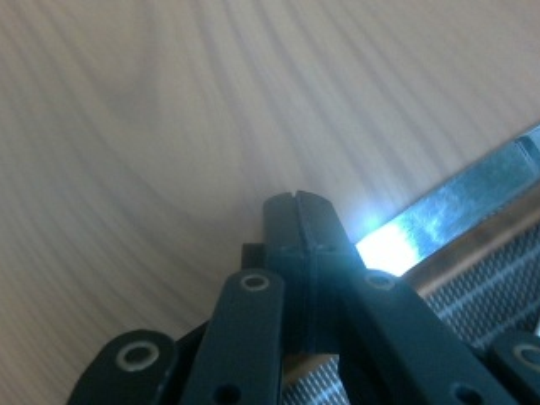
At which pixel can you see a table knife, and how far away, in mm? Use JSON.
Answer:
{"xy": [486, 186], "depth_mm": 110}

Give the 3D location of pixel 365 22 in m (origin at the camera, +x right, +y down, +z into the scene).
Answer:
(0.031, -0.058, 0.119)

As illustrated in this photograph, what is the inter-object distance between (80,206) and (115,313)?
0.036 m

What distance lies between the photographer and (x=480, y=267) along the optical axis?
0.109 metres

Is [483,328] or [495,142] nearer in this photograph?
[483,328]

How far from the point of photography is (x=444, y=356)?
5.2 centimetres

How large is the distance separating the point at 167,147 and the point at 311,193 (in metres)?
0.048

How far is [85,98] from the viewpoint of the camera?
0.120 metres

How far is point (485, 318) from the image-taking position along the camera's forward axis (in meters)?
0.094

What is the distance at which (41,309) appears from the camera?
0.368 ft

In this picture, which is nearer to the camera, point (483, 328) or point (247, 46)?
point (483, 328)

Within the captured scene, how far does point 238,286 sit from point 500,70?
4.22 inches

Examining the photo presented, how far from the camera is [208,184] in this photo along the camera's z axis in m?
0.115

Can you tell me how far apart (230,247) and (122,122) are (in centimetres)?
5.4

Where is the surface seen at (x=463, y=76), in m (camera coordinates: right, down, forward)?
(0.061, -0.039, 0.116)

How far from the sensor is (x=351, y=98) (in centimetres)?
11.7

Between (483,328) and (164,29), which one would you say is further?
(164,29)

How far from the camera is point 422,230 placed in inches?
4.32
